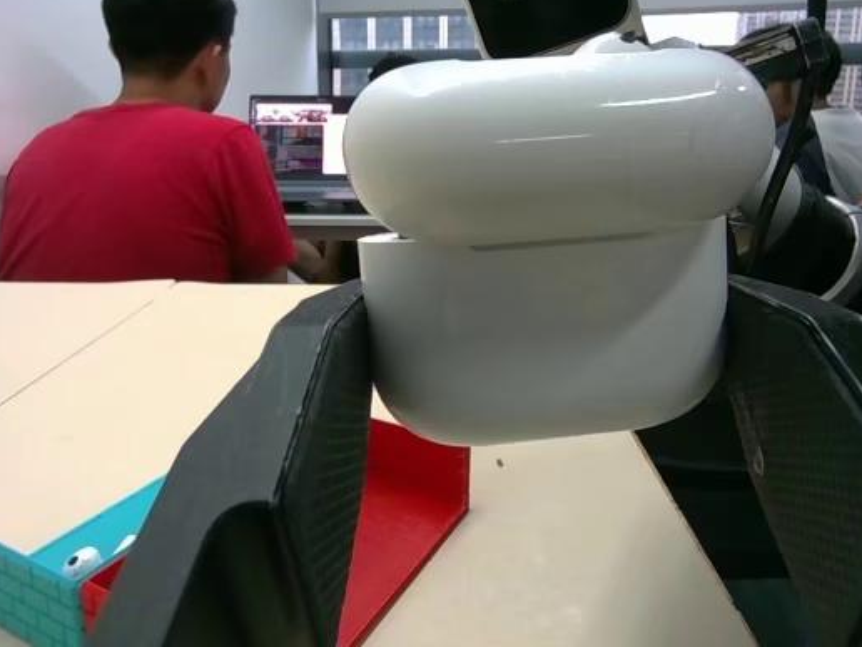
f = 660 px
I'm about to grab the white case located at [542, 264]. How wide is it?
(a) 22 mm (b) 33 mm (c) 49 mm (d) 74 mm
(c) 49 mm
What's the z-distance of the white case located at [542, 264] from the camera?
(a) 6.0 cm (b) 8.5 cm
(b) 8.5 cm
